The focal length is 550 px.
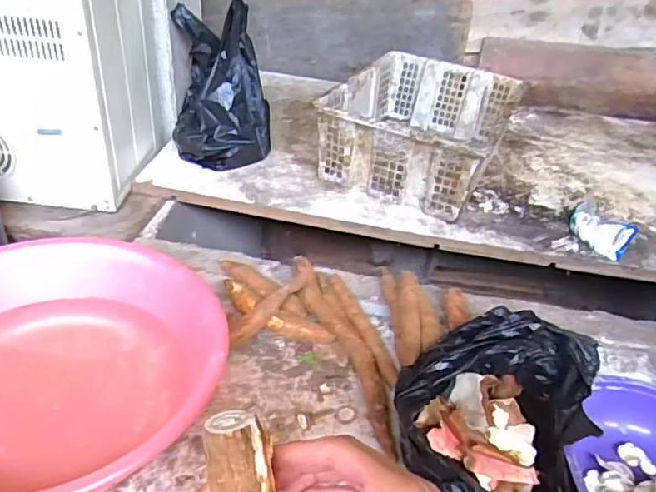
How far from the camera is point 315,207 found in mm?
1047

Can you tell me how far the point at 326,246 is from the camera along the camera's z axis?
167.2cm

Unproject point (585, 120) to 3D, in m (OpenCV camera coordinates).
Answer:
(0.725, -0.353, 1.575)

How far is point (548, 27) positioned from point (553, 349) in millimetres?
1131

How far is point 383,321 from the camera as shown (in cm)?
87.9

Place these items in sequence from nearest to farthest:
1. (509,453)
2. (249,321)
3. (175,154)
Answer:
(509,453) → (249,321) → (175,154)

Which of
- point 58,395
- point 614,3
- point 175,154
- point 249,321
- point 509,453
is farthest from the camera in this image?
point 614,3

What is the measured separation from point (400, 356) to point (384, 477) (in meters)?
0.558

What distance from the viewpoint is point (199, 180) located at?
106.1cm

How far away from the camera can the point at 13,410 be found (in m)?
0.653

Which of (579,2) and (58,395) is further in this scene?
(579,2)

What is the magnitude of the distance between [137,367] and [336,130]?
571 millimetres

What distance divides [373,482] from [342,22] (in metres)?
1.505

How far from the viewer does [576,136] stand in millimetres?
1466

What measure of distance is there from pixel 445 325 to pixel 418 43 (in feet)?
3.142

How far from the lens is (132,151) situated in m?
1.035

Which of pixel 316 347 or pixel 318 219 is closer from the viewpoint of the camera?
pixel 316 347

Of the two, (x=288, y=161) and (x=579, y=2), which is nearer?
(x=288, y=161)

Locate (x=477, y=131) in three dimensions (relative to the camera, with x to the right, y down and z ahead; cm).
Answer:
(36.6, -28.2, 136.8)

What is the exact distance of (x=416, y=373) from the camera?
67.9cm

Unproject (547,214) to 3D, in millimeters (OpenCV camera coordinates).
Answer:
(442, -63, 1123)

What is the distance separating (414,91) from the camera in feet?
4.593

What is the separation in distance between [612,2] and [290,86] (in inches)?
33.88
